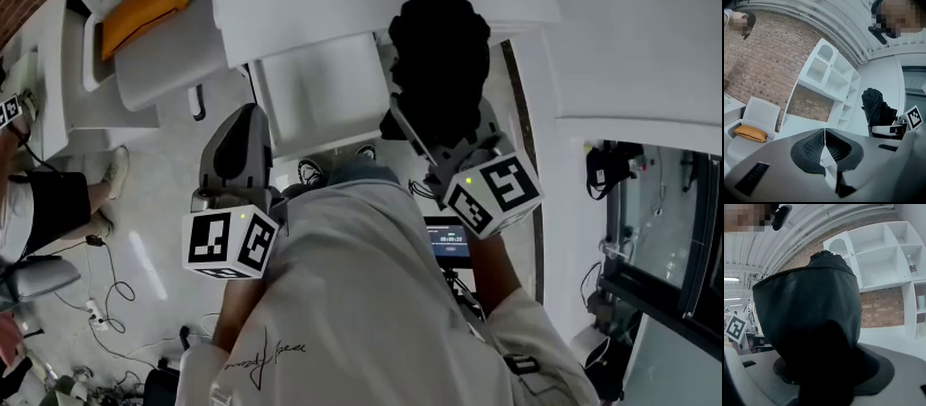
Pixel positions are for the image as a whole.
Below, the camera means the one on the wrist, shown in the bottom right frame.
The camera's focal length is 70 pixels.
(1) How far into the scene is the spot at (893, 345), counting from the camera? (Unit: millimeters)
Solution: About 379 millimeters from the camera.
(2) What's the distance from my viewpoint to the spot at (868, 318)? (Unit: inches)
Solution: Roughly 30.3 inches from the viewpoint.
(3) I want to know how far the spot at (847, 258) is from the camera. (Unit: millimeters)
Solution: 573 millimeters from the camera.
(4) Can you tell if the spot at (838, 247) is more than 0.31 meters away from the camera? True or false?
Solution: true
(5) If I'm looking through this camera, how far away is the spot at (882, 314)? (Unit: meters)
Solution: I'd estimate 0.681 meters.
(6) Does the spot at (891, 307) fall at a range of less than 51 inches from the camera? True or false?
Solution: true
